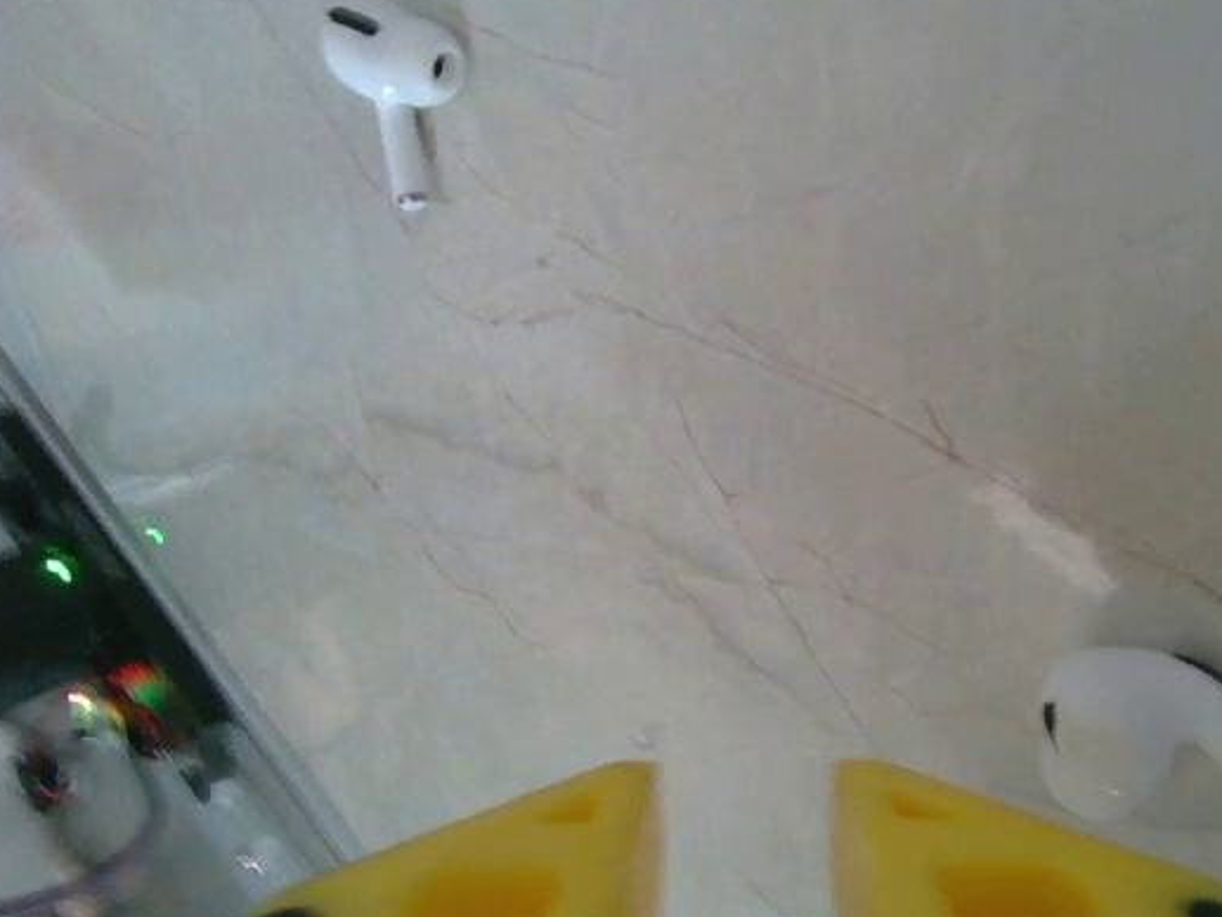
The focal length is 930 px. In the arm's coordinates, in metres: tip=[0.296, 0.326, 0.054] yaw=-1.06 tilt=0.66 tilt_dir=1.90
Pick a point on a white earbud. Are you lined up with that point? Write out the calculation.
White earbud: at (1121, 710)
Going straight down, the gripper lands at: (937, 631)
Gap right in the picture ~ 0.024 m
Gap up in the picture ~ -0.002 m
Picture right, in the arm's axes = (cos(yaw), sin(yaw)) = (cos(-1.06), sin(-1.06)) = (0.489, -0.872)
Picture up, in the arm's axes = (-sin(yaw), cos(yaw)) = (0.872, 0.489)
Move = gap right * picture right + gap up * picture up = 0.024 * (0.489, -0.872) + (-0.002) * (0.872, 0.489) = (0.010, -0.022) m
Target = tip + move = (0.296, 0.326) + (0.010, -0.022) = (0.306, 0.304) m
Distance to move = sqrt(0.010**2 + (-0.022)**2) = 0.024 m
Lined up (within 0.02 m)? 0.024 >= 0.02, so no
